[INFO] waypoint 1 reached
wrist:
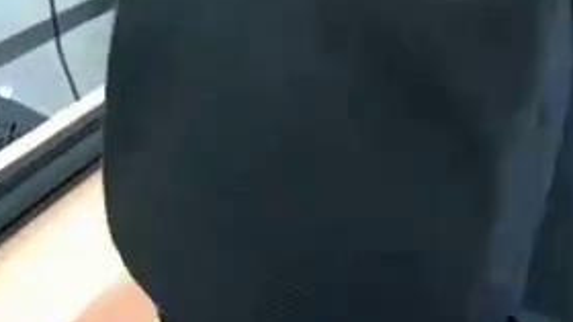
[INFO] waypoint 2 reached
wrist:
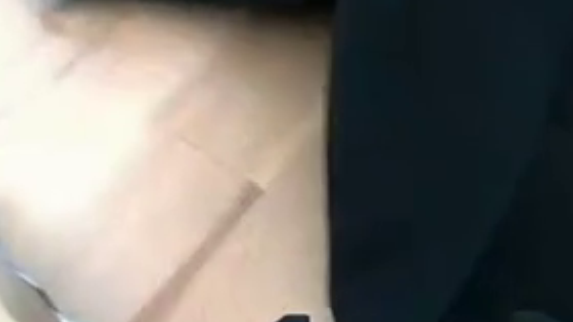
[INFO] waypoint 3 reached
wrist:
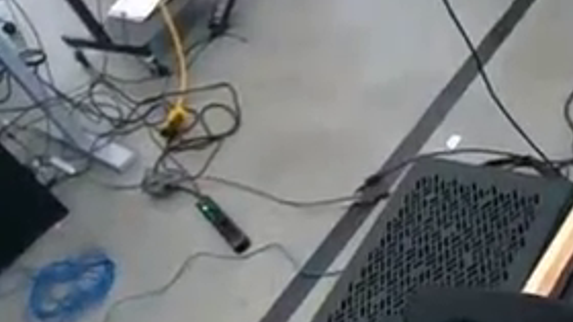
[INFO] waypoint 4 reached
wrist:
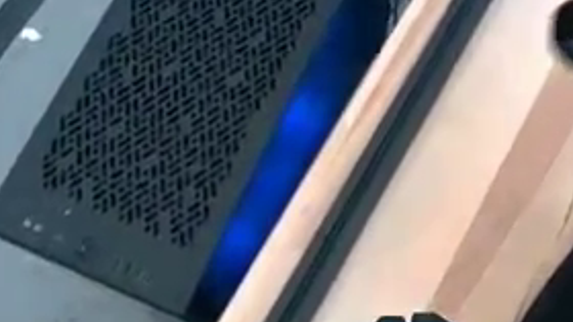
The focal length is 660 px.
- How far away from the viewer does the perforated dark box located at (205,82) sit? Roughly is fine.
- about 759 millimeters
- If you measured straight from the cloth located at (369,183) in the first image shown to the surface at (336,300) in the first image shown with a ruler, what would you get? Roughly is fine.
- about 18 millimeters
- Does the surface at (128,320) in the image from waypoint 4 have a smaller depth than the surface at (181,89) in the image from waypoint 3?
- yep
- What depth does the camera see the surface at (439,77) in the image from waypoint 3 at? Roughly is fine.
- about 2044 millimeters
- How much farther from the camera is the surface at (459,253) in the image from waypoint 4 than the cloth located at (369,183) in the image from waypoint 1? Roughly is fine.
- 267 millimeters
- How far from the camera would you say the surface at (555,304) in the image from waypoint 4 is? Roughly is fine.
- about 344 millimeters
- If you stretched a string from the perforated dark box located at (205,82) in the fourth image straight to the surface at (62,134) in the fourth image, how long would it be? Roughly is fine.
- about 164 millimeters
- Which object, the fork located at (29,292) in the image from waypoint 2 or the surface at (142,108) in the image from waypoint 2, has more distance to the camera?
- the surface at (142,108) in the image from waypoint 2
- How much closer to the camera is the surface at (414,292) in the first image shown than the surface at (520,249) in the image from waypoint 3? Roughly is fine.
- 706 millimeters
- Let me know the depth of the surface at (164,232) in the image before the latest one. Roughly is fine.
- about 2067 millimeters
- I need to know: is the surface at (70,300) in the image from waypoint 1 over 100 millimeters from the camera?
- yep
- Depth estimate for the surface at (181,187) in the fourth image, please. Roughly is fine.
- about 718 millimeters
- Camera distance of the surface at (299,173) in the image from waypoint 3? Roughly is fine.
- about 1999 millimeters
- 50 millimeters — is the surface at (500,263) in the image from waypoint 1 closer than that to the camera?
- nope
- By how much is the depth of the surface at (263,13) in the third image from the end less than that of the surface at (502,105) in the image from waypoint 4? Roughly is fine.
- 173 millimeters
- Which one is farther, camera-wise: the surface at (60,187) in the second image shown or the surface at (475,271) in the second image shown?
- the surface at (60,187) in the second image shown
